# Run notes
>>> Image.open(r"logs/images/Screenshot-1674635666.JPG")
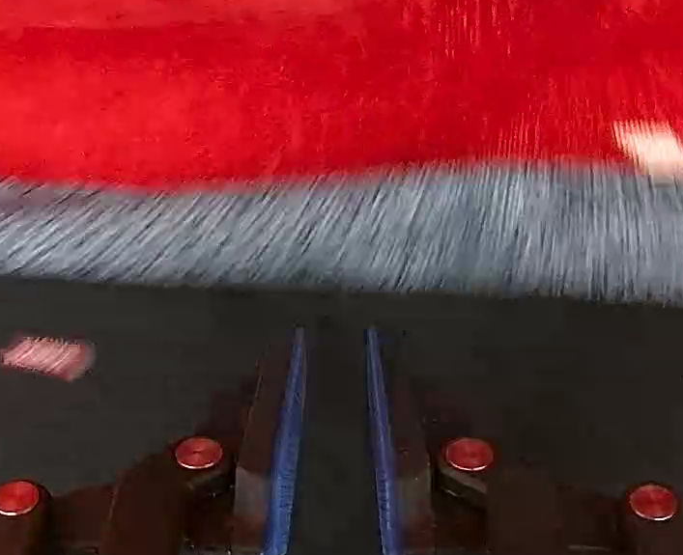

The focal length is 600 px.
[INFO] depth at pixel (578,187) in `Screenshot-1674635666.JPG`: 12.8cm.
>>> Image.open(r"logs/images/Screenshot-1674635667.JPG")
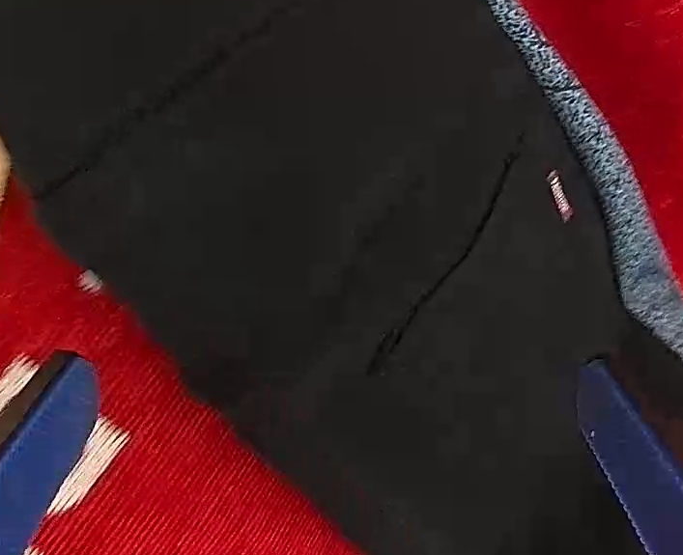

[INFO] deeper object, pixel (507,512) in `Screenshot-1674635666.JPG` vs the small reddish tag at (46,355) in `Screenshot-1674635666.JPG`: The small reddish tag at (46,355) in `Screenshot-1674635666.JPG`.
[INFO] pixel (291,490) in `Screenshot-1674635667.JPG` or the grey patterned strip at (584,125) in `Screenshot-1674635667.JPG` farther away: The grey patterned strip at (584,125) in `Screenshot-1674635667.JPG`.
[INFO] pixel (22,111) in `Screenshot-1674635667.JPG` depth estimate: 10.5cm.
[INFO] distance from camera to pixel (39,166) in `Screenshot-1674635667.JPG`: 10.8cm.
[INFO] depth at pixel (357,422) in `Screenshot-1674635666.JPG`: 12.5cm.
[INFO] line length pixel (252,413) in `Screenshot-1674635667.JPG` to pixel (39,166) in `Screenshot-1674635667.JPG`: 7.7cm.
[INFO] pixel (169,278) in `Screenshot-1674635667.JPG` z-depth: 13.0cm.
